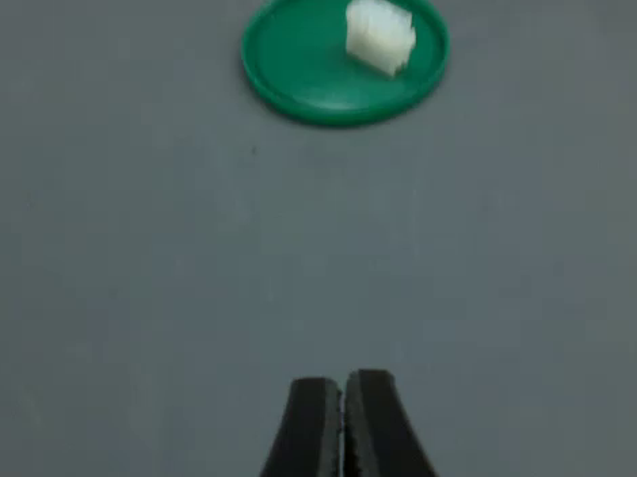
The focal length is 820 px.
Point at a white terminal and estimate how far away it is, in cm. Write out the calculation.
Position in the image: (380, 34)
Endpoints: (346, 15), (411, 50)
Size in the image = √((411 − 346)² + (50 − 15)²) = 74 px
Actual size ≈ 3.2 cm
Depth = focal length × actual size / size in the image = 820 × 3.2 / 74 = 35.5 cm
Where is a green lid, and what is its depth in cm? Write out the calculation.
Position in the image: (298, 68)
Endpoints: (241, 51), (447, 51)
Size in the image = 447 − 241 = 206 px
Actual size ≈ 8.6 cm
Depth = focal length × actual size / size in the image = 820 × 8.6 / 206 = 34.2 cm
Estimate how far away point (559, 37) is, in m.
0.35
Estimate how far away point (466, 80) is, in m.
0.34
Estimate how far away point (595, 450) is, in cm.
24.4
